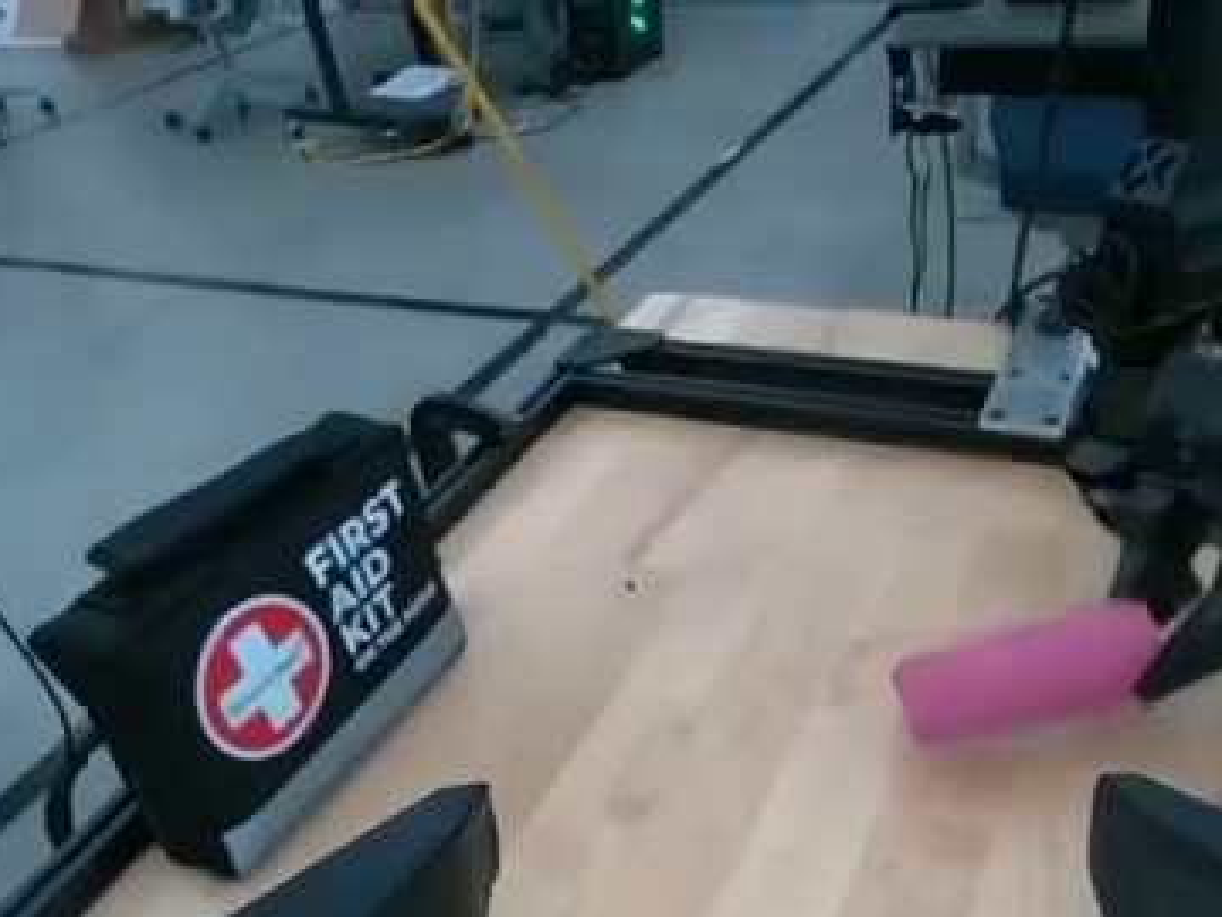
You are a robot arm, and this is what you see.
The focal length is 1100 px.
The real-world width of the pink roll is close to 4.1 cm.
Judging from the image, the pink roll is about 10.7 cm long.
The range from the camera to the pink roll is 45.4 cm.
